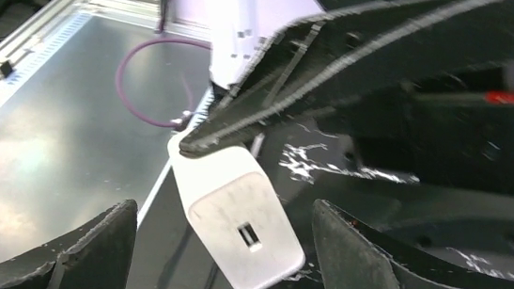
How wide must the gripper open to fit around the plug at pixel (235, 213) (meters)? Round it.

0.03 meters

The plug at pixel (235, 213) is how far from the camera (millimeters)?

129 millimeters

